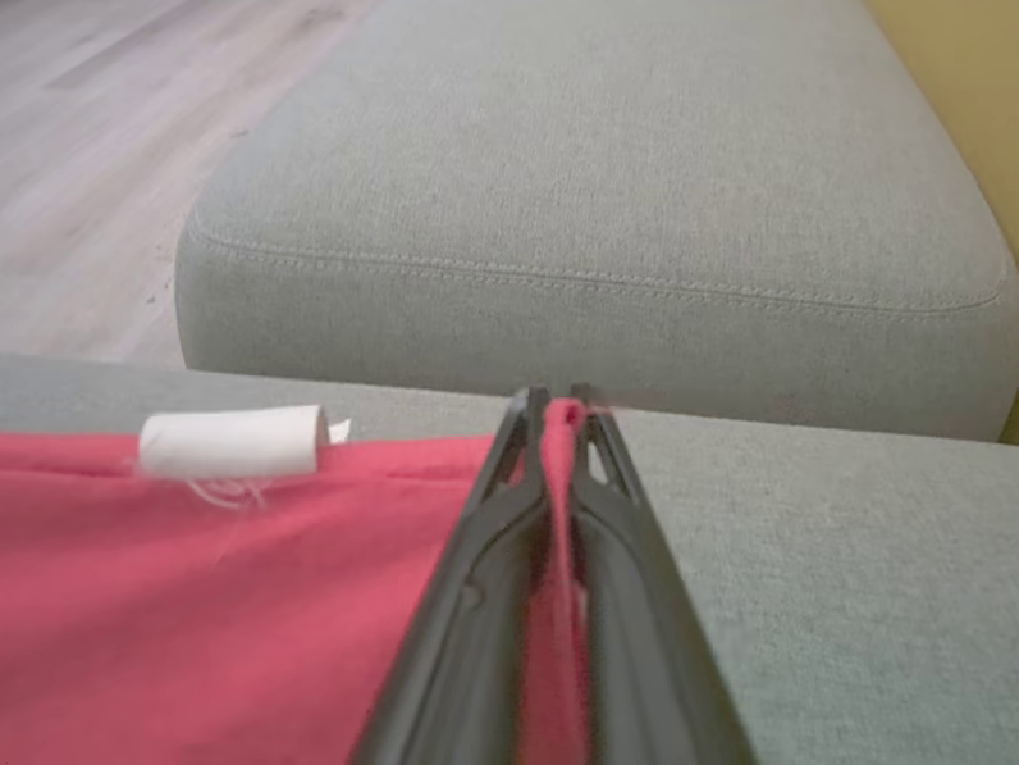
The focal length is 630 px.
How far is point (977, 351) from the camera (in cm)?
35.9
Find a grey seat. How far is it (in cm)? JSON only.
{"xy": [608, 180], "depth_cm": 38.8}
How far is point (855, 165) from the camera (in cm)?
40.7
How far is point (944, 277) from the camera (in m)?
0.36
